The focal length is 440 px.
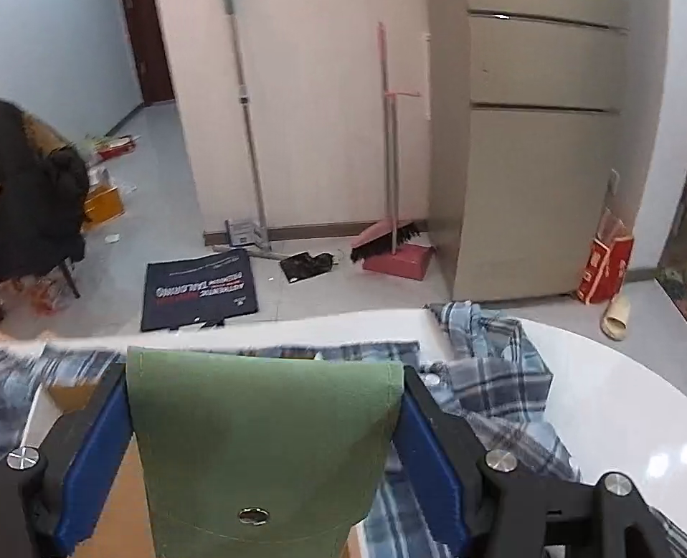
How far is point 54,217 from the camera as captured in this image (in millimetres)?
1243

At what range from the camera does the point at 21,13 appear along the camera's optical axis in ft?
6.091

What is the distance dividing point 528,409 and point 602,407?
0.098m

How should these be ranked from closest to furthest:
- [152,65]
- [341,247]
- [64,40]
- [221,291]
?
[221,291]
[341,247]
[64,40]
[152,65]

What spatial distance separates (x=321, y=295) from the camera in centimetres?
159.5

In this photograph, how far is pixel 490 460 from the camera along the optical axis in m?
0.079

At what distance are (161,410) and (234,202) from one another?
1735 millimetres

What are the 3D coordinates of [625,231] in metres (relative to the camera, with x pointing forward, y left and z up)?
(1.415, -1.083, 0.158)

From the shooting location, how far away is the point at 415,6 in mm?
1320

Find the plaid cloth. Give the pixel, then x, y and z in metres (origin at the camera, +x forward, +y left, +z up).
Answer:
[475, 395], at (0.341, -0.110, -0.094)

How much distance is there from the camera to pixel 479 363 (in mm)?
356

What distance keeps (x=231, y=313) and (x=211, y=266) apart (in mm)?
306

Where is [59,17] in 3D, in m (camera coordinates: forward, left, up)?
(2.291, 1.974, 1.924)

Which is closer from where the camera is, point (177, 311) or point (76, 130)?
point (177, 311)

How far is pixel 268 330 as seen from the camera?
434 mm

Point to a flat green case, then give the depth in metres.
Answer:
[259,445], 0.107 metres

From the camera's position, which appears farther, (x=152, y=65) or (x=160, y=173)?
(x=152, y=65)

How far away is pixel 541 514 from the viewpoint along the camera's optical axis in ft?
0.206

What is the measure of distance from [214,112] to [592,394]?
60.69 inches
